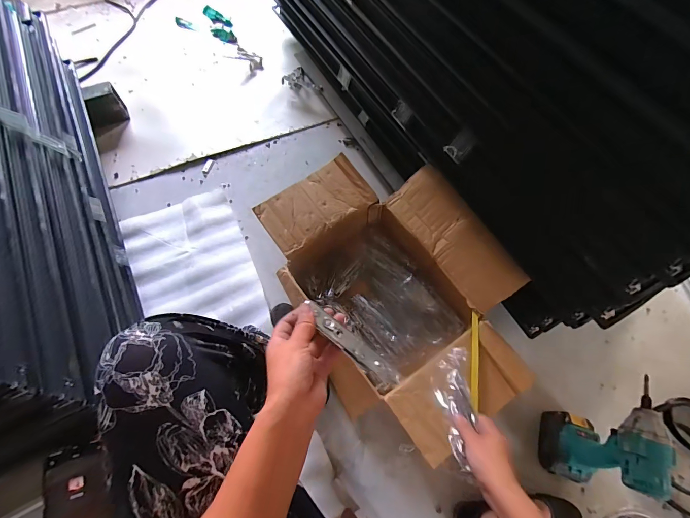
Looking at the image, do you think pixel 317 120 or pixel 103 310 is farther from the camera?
pixel 317 120

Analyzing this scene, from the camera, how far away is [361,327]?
80.3cm

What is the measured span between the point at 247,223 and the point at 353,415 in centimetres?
57.1

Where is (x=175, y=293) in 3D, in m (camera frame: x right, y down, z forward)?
(-0.432, 0.087, 0.847)

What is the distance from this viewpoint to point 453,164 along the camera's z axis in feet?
2.171

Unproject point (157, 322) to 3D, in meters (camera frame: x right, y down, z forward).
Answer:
(-0.204, 0.069, 0.361)

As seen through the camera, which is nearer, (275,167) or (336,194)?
(336,194)

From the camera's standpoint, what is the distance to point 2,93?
583 millimetres

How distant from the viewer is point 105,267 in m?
0.638

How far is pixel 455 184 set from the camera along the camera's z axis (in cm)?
68.8

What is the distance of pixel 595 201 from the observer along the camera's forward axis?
0.469 m

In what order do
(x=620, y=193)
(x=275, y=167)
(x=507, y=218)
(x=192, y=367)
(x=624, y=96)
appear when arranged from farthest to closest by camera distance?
(x=275, y=167) → (x=507, y=218) → (x=620, y=193) → (x=624, y=96) → (x=192, y=367)

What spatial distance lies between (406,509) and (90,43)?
1.737 m

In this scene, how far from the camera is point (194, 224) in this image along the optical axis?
0.914 m

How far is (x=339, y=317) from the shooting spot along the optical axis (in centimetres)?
42.4

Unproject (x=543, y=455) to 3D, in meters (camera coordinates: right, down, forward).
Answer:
(0.426, 0.421, 0.714)

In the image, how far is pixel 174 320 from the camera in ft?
1.234

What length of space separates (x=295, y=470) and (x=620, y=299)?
1.664 ft

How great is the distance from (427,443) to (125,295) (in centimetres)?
65.3

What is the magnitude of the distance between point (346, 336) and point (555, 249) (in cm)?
39.7

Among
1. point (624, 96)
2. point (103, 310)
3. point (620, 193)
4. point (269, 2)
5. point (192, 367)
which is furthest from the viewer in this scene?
point (269, 2)

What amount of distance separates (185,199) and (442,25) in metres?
0.775

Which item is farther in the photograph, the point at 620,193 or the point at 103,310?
the point at 103,310
